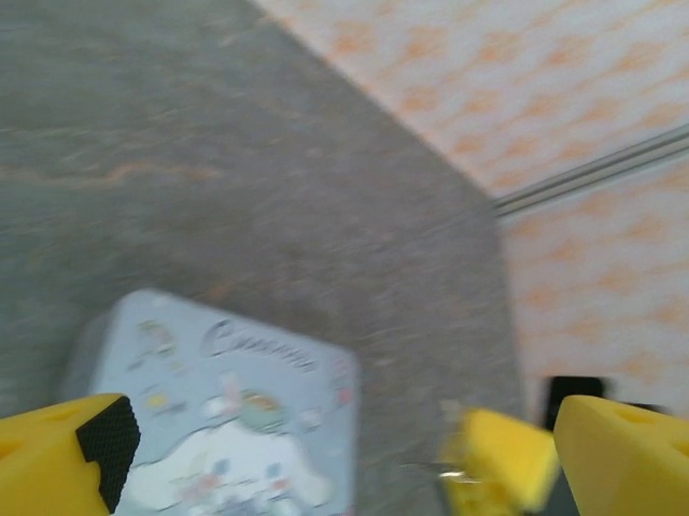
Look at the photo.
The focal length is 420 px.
The Euclidean distance from the gripper fingertips to the tin lid at pixel (227, 431) is 16 cm.
For alignment with the key at pixel (451, 469), the direction of travel is right.
The approach-axis offset between the TCP and the key at pixel (451, 469) is 6 cm.
